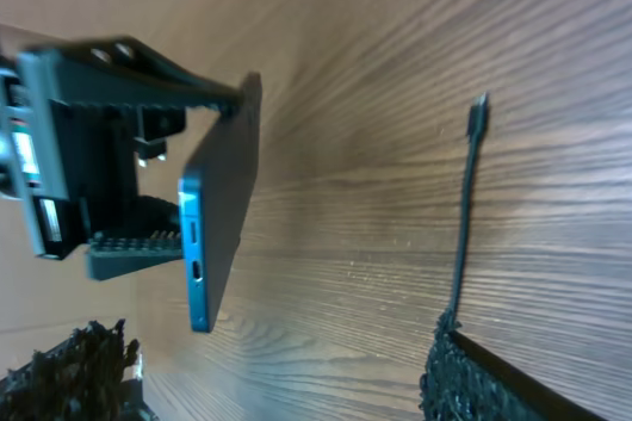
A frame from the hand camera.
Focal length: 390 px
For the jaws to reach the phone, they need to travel 24 millimetres left, 16 millimetres up and 67 millimetres forward.
